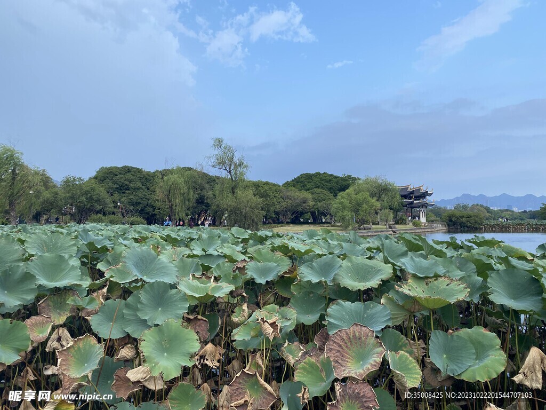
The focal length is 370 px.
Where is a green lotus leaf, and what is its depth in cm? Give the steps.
Pixel: (434, 291)
Edge pixels: (395, 288), (468, 292)
Span in pixels = √((468 - 395)² + (292 - 288)²) = 73 px
True span ≈ 52.6 cm
Depth = focal length × true span / span in pixels = 370 × 52.6 / 73 = 266.6 cm
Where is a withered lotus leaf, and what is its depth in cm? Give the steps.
Pixel: (354, 351)
Edge pixels: (326, 352), (385, 350)
Span in pixels = √((385 - 326)² + (352 - 350)²) = 59 px
True span ≈ 37.5 cm
Depth = focal length × true span / span in pixels = 370 × 37.5 / 59 = 235.2 cm
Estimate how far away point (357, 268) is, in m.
3.107
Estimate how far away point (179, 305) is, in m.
2.867
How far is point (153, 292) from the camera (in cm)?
291.1
